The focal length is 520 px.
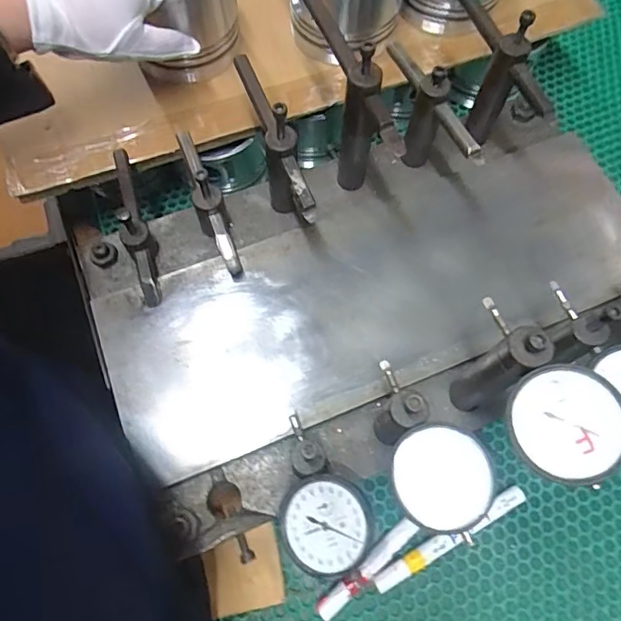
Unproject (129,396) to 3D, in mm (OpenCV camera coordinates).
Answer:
(-129, 61, 371)

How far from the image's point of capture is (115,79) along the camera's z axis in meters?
0.476

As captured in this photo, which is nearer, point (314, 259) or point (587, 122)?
point (314, 259)

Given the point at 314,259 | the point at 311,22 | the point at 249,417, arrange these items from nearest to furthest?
1. the point at 249,417
2. the point at 314,259
3. the point at 311,22

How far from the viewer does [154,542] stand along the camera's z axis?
0.406m

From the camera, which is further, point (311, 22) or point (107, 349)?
point (311, 22)

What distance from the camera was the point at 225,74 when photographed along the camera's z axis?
505 millimetres

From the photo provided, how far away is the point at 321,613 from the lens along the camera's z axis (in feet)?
1.413

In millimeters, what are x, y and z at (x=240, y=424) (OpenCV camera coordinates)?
(-49, 78, 363)

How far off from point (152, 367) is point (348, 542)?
182 mm

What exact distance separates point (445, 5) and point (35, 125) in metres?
0.410

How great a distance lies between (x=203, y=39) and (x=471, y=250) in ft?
1.006

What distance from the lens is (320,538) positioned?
0.311 metres

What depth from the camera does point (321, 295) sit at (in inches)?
15.87

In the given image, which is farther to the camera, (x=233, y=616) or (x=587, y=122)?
(x=587, y=122)

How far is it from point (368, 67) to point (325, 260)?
0.146 meters

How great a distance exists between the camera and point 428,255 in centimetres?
41.2

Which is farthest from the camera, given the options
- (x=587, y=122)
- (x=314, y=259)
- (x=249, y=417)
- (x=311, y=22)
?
(x=587, y=122)

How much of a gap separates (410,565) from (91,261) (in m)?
0.364

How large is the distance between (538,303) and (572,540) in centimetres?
22.0

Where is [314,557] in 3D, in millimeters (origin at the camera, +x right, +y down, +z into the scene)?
(2, 144, 309)

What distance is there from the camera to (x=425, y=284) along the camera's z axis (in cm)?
40.0

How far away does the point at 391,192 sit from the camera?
0.440 metres
